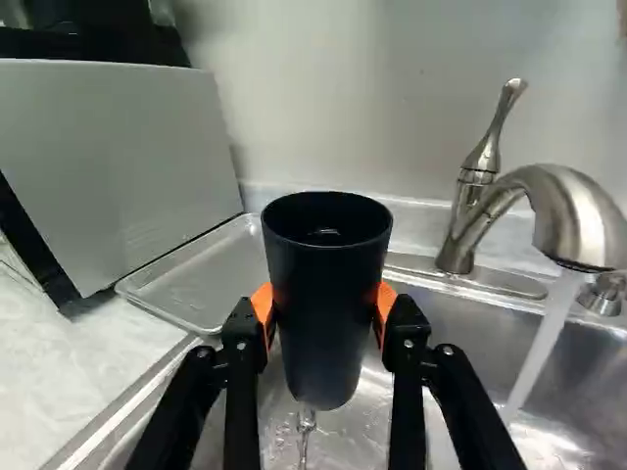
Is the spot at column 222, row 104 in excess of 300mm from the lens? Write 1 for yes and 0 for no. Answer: 1
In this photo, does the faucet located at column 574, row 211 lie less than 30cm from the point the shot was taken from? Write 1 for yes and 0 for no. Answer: 1
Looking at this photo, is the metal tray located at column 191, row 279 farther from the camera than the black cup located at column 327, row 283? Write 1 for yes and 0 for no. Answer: 1
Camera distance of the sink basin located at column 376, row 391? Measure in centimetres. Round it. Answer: 42cm
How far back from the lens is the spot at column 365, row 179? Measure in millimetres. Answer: 486mm
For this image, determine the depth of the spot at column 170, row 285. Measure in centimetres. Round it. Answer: 39cm
